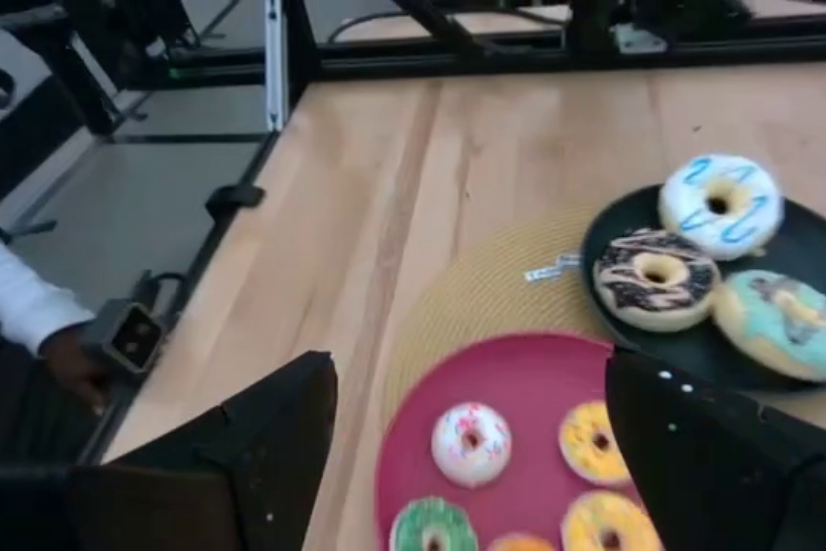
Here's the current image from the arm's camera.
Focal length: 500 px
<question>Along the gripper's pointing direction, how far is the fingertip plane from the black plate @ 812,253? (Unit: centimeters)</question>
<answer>25.1 cm</answer>
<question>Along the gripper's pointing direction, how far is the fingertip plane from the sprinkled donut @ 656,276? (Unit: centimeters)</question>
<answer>23.9 cm</answer>
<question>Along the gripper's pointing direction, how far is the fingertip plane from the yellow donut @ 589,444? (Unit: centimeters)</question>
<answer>14.2 cm</answer>
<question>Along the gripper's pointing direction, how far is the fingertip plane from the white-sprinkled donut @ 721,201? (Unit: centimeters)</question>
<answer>27.9 cm</answer>
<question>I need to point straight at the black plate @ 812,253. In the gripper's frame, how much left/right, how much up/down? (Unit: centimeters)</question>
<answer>right 27.6 cm / down 5.4 cm</answer>
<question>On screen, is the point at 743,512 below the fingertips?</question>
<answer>yes</answer>
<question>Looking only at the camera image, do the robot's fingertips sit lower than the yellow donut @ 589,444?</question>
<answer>no</answer>
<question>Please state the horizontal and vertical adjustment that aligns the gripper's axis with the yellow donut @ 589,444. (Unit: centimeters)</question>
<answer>right 8.6 cm / down 13.7 cm</answer>
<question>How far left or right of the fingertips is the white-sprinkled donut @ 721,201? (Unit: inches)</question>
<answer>right 8.5 in</answer>
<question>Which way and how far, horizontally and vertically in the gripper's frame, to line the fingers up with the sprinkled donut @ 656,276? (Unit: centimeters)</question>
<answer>right 15.7 cm / down 6.8 cm</answer>
